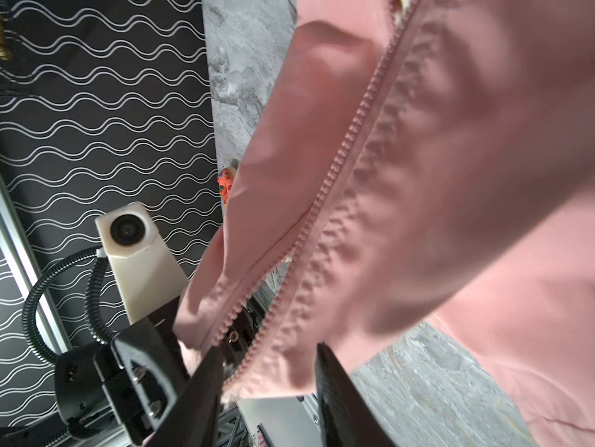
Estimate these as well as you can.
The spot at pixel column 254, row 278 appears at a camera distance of 118 millimeters.
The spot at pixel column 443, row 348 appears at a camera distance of 207 millimeters.
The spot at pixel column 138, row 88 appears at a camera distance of 457 millimeters.
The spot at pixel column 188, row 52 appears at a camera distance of 490 millimeters.
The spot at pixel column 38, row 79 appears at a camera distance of 366 millimeters.
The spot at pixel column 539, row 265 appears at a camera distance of 140 millimeters.
